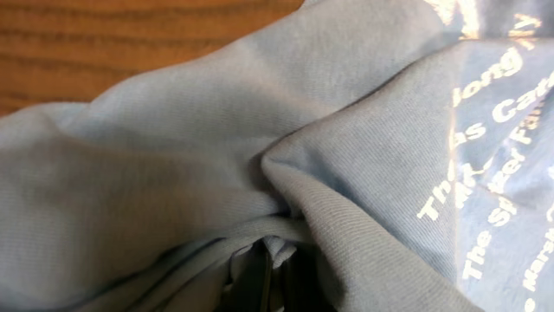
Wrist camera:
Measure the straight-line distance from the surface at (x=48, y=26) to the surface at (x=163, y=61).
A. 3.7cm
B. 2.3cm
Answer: A
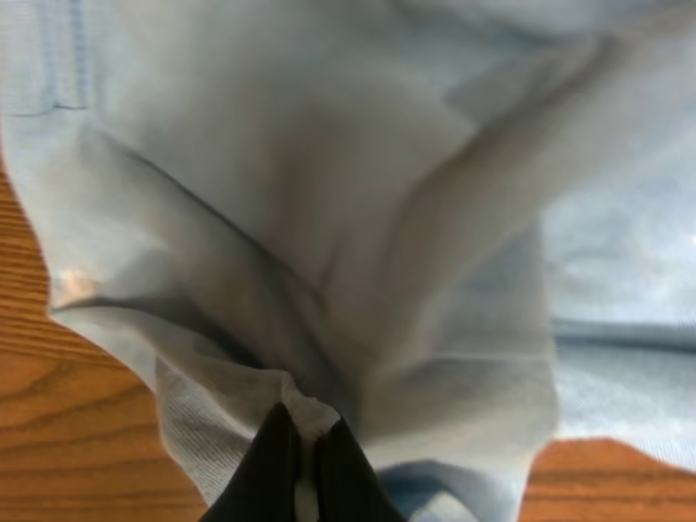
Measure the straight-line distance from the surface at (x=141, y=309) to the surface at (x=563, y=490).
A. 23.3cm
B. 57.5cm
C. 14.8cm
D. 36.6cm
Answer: C
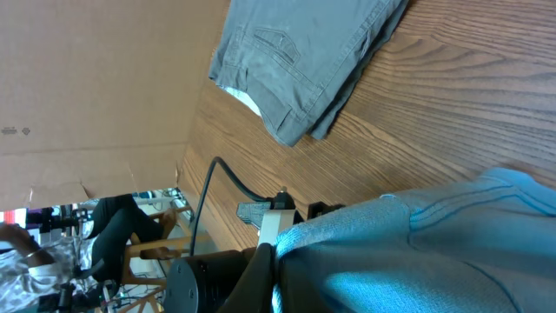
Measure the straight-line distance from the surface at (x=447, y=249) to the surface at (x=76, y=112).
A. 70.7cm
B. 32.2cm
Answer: A
